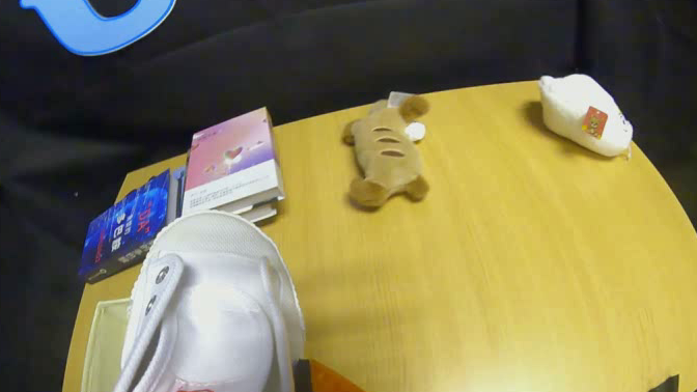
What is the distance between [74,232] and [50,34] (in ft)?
2.143

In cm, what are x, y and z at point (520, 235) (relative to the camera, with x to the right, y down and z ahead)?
(24.6, 5.7, 43.8)

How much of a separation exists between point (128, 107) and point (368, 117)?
533 millimetres

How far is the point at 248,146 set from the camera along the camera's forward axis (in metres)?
0.543

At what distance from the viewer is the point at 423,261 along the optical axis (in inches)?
17.56

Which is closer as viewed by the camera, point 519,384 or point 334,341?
point 519,384

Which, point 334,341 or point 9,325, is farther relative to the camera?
point 9,325

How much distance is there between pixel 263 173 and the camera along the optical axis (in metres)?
0.484

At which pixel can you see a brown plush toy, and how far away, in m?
(385, 149), 0.518 m

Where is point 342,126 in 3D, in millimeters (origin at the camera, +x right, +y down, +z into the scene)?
(-8, -169, 704)

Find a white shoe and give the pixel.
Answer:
(205, 331)

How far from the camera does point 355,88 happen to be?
72.9 cm

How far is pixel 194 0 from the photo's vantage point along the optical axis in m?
0.494

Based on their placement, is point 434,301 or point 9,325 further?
point 9,325

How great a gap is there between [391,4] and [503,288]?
2.014 ft

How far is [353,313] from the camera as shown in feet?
1.349

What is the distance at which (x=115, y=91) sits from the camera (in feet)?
1.941

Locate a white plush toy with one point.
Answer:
(583,114)

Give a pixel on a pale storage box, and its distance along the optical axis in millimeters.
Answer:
[94,372], 233 millimeters

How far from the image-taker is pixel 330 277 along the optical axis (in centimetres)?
45.5

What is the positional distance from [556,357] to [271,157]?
1.665 ft
